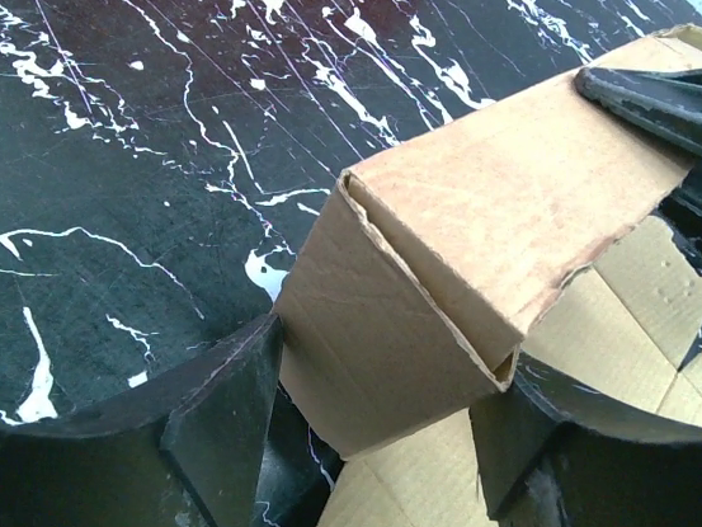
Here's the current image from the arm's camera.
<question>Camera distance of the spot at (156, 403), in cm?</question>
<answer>8.3</answer>
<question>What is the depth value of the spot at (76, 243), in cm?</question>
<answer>16.4</answer>
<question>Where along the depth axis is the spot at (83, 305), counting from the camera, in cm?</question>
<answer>15.7</answer>
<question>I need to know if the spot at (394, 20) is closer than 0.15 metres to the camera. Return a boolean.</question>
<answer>False</answer>
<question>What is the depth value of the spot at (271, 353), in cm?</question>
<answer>13.8</answer>
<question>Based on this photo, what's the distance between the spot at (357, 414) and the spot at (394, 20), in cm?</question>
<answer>23.3</answer>
